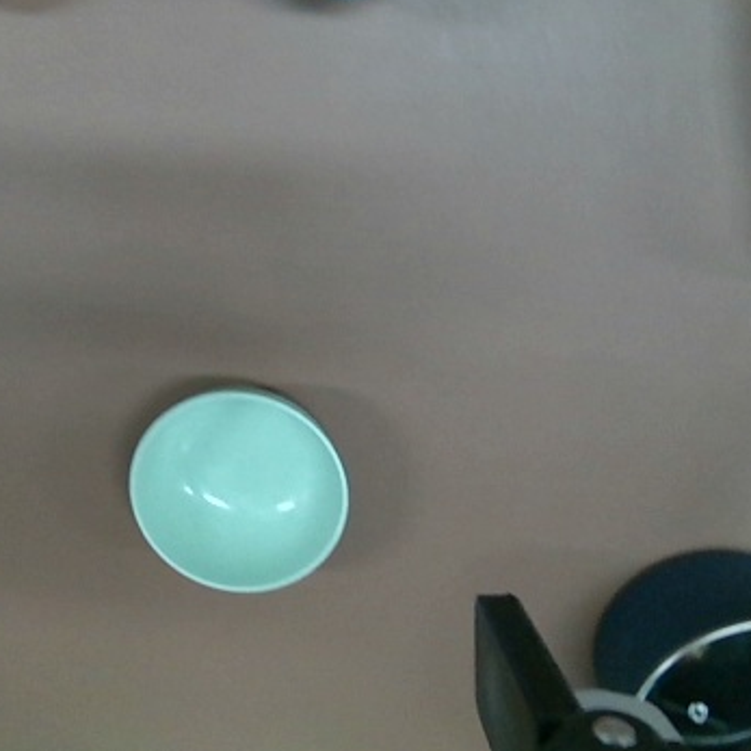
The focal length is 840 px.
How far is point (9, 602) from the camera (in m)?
0.610
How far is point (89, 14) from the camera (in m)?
0.498
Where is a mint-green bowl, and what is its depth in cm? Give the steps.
Position in the image: (241, 488)
Edge pixels: (130, 491), (347, 491)
Apparent size = 347 - 130 = 217 px
Real size: about 13.8 cm
Depth = focal length * real size / apparent size = 840 * 13.8 / 217 = 53.4 cm
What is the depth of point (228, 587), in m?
0.540
